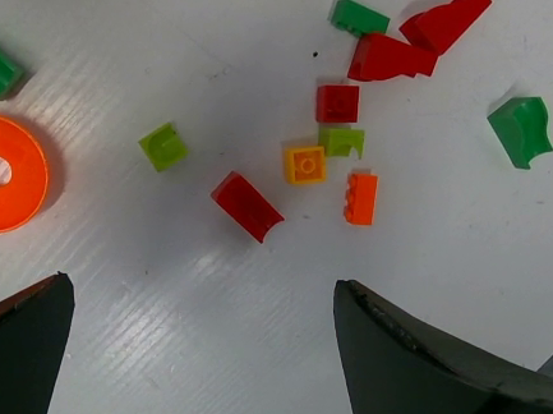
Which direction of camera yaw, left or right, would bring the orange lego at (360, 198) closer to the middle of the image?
right
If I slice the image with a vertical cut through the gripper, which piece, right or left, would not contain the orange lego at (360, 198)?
left
